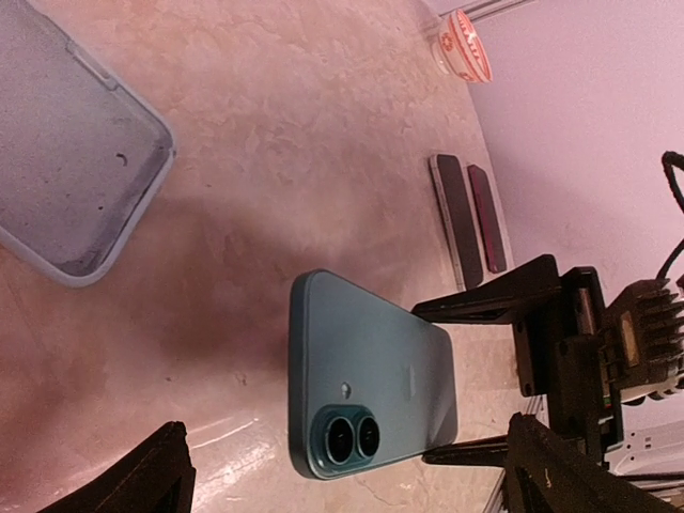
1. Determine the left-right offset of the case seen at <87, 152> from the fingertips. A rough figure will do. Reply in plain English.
Looks like 0.10 m left.
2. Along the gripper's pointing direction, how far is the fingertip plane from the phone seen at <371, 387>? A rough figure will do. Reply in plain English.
0.04 m along the approach axis.
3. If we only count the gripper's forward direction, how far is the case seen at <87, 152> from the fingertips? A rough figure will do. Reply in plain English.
Estimated 0.06 m.
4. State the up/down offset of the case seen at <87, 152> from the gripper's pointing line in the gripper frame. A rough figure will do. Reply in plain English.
I'd say 0.07 m up.
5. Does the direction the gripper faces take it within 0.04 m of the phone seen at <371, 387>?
yes
